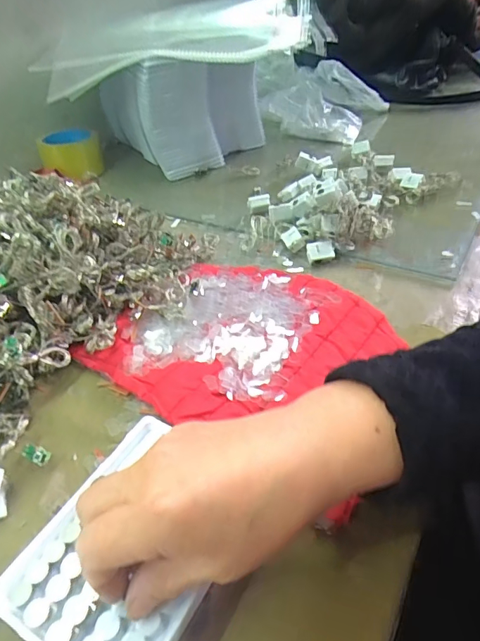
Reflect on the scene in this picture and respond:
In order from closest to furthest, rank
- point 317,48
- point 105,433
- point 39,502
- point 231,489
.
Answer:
point 231,489 < point 39,502 < point 105,433 < point 317,48

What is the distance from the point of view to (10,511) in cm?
29.6

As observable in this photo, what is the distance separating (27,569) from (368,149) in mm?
640

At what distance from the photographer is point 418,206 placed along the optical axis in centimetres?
52.8

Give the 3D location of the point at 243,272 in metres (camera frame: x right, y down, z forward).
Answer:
(0.004, -0.049, 0.461)

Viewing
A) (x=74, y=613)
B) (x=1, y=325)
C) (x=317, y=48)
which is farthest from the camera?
(x=317, y=48)

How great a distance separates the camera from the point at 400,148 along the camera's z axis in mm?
823

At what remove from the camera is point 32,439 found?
33.4 cm

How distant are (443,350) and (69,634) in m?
0.23

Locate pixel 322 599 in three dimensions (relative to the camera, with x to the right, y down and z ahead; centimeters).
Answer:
(4.6, 15.3, 24.8)

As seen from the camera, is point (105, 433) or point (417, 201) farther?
point (417, 201)

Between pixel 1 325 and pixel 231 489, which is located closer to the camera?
pixel 231 489

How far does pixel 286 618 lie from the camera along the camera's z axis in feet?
0.79

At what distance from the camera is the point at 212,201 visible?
594mm

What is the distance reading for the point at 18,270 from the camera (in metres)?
0.38

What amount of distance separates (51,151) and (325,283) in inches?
19.23

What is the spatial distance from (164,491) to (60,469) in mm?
162

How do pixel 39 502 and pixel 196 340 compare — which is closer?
pixel 39 502

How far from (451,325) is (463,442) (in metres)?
0.19

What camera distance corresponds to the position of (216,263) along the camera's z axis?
48.7cm

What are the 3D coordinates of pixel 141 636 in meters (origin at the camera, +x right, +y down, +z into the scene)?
(-0.047, 0.151, 0.215)

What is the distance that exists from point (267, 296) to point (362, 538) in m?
0.23

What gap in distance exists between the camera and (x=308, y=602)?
24.6 cm
